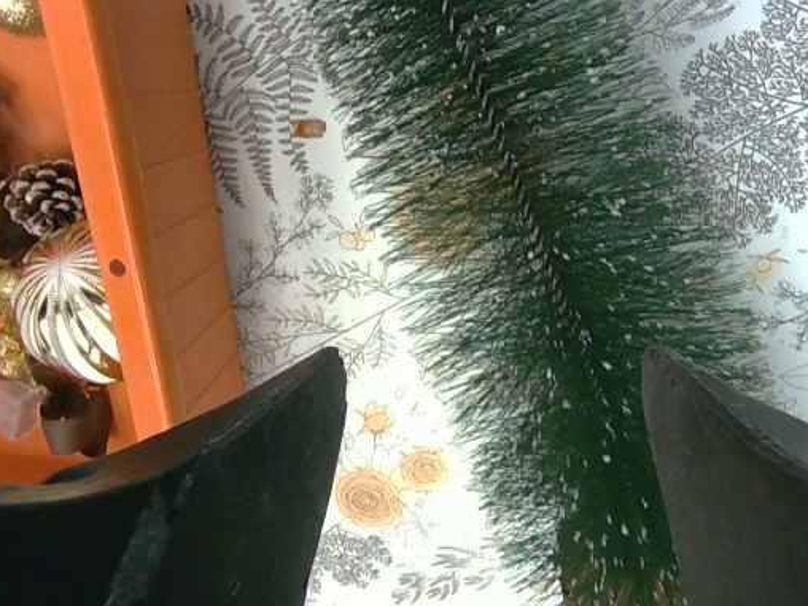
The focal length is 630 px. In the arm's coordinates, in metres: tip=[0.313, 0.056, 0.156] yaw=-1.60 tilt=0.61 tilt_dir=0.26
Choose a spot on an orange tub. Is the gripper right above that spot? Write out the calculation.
Orange tub: pixel (104, 89)
Where the gripper would land: (554, 238)
Error right in the picture ~ -0.127 m
Error up in the picture ~ 0.065 m
Picture right, in the arm's axes = (cos(yaw), sin(yaw)) = (cos(-1.60), sin(-1.60)) = (-0.029, -1.000)
Picture up, in the arm's axes = (-sin(yaw), cos(yaw)) = (1.000, -0.029)
Move = error right * picture right + error up * picture up = -0.127 * (-0.029, -1.000) + 0.065 * (1.000, -0.029) = (0.069, 0.125) m
New position = tip + move = (0.313, 0.056) + (0.069, 0.125) = (0.382, 0.181) m
Length of the move = sqrt(0.069**2 + 0.125**2) = 0.143 m
Lined up (within 0.02 m)? 0.143 >= 0.02, so no
